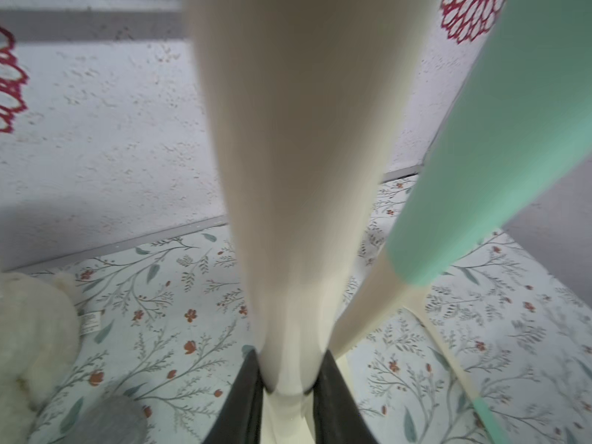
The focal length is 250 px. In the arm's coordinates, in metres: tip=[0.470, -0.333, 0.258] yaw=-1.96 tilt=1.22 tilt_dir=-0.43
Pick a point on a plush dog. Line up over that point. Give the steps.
Plush dog: at (17, 317)
Going straight down, the gripper lands at: (273, 428)
Offset right in the image ≈ -0.251 m
Offset up in the image ≈ 0.070 m
Image right, in the arm's axes = (cos(yaw), sin(yaw)) = (cos(-1.96), sin(-1.96)) = (-0.379, -0.925)
Image up, in the arm's axes = (-sin(yaw), cos(yaw)) = (0.925, -0.379)
Move = offset right × image right + offset up × image up = -0.251 × (-0.379, -0.925) + 0.070 × (0.925, -0.379) = (0.160, 0.206) m
New position = tip + move = (0.470, -0.333) + (0.160, 0.206) = (0.630, -0.127) m
Distance to move = √(0.160² + 0.206²) = 0.261 m
Lined up before moving (within 0.02 m)? 0.261 ≥ 0.02, so no
